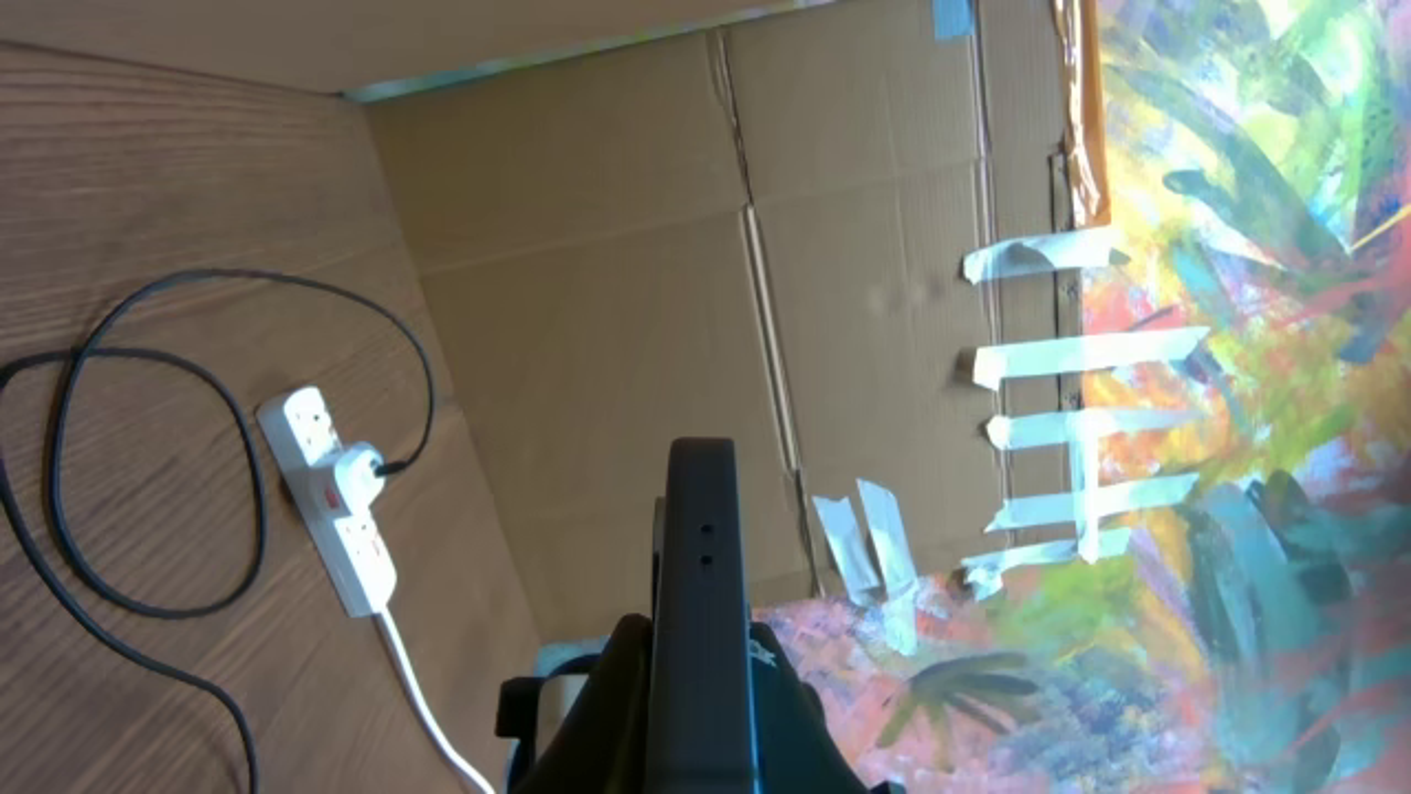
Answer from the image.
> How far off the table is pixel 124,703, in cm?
It's 0.0 centimetres up.
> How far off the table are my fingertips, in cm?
I'd estimate 36.1 centimetres.
